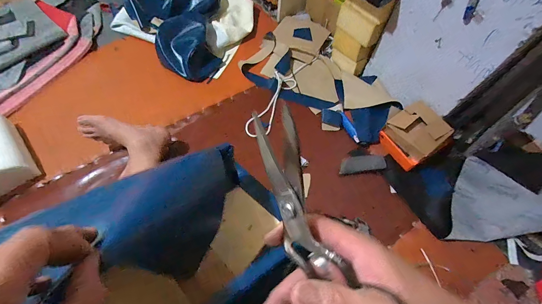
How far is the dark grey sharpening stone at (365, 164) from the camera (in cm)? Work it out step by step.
Opposite edges: (340, 167), (385, 161)
Real size ≈ 13.8 cm
Size in the image = sqrt((385 - 340)^2 + (167 - 161)^2) = 45 px
Focal length ≈ 270 px
Depth = focal length * real size / size in the image = 270 * 13.8 / 45 = 82.8 cm
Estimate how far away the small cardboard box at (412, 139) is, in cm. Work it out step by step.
Opposite edges: (387, 153), (440, 115)
Real size ≈ 19.7 cm
Size in the image = sqrt((440 - 387)^2 + (153 - 115)^2) = 65 px
Depth = focal length * real size / size in the image = 270 * 19.7 / 65 = 81.8 cm
